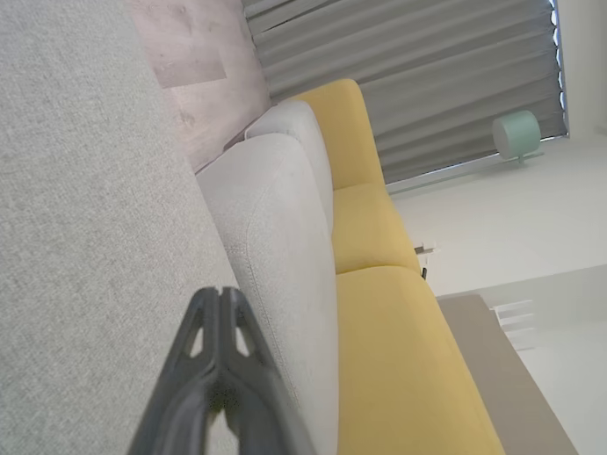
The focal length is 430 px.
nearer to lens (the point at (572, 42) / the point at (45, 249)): point at (45, 249)
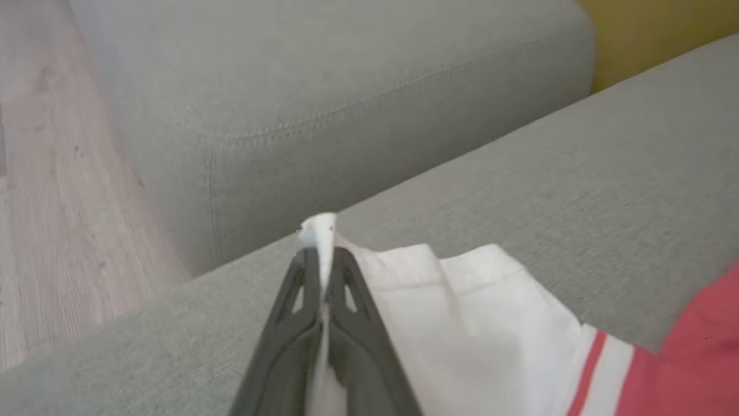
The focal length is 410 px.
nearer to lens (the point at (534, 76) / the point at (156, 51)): point at (156, 51)
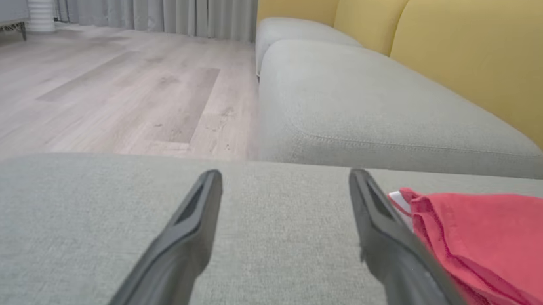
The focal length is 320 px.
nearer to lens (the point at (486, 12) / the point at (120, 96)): point at (486, 12)
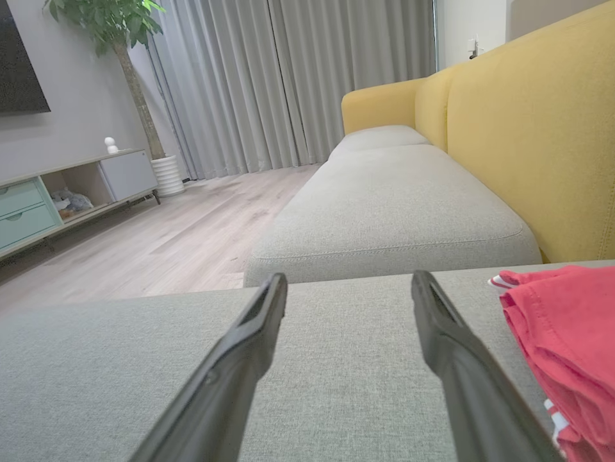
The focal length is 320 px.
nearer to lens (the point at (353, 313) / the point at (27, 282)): point at (353, 313)
